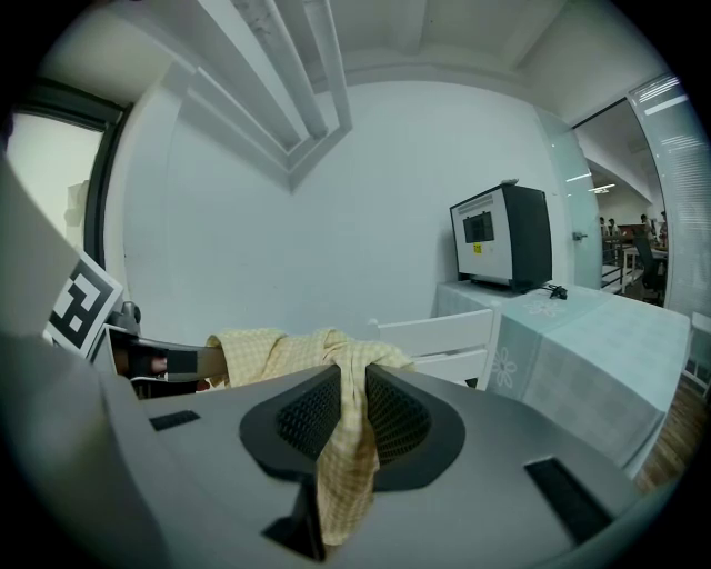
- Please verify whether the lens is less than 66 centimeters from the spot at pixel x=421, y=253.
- No.
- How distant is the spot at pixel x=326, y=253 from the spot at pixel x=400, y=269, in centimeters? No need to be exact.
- Roughly 53 centimeters in a straight line.
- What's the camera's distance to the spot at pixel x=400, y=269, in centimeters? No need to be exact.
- Looks like 112 centimeters.
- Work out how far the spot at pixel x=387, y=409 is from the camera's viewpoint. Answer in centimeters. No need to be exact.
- Looks like 8 centimeters.
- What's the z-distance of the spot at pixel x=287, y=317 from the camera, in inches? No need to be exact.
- I'd say 35 inches.
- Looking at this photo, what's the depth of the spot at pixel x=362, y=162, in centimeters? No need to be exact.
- Roughly 102 centimeters from the viewpoint.
